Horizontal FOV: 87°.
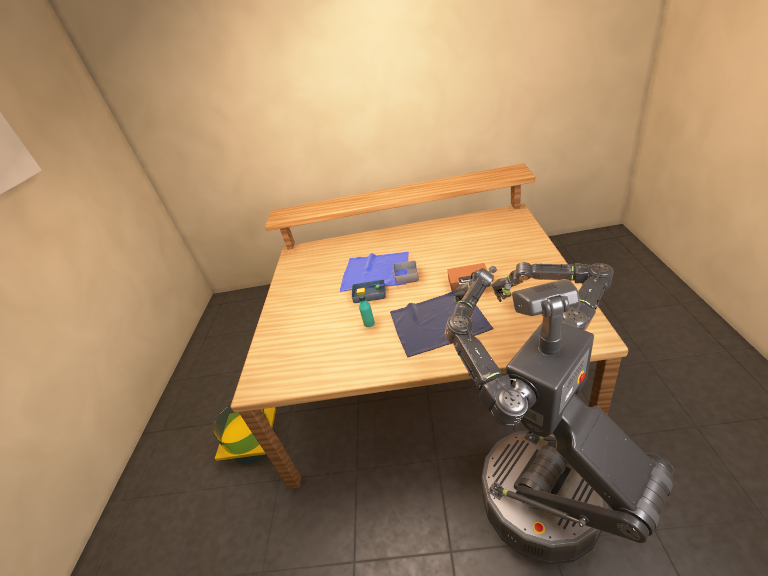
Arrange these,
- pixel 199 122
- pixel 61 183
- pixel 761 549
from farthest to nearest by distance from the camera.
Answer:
1. pixel 199 122
2. pixel 61 183
3. pixel 761 549

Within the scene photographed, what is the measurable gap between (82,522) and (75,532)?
55mm

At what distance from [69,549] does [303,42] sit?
3.268 meters

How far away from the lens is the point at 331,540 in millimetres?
1978

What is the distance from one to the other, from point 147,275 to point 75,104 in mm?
1201

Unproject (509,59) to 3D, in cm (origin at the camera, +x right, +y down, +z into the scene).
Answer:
(87.8, -159.9, 282.3)

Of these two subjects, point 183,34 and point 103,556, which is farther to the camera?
point 183,34

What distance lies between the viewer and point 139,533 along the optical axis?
2184 mm

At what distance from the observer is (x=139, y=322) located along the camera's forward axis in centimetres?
288.4

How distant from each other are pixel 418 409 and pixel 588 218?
7.830ft

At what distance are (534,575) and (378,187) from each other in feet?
8.937

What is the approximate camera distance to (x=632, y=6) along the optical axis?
265.9 centimetres

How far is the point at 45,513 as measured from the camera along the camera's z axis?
2.002 meters

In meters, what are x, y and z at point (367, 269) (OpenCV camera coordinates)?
(-0.099, -0.111, 2.414)

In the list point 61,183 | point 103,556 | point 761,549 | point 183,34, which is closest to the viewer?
point 761,549

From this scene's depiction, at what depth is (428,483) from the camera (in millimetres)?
2111

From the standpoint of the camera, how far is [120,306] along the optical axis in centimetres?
272.8

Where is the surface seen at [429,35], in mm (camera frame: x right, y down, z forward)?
(307, -1705, 2723)

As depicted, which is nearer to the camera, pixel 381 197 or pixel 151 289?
pixel 381 197

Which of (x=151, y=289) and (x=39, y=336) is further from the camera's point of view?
(x=151, y=289)

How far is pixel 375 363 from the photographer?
5.956 ft

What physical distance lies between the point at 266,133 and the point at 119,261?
1393mm

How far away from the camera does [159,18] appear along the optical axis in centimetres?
262.2
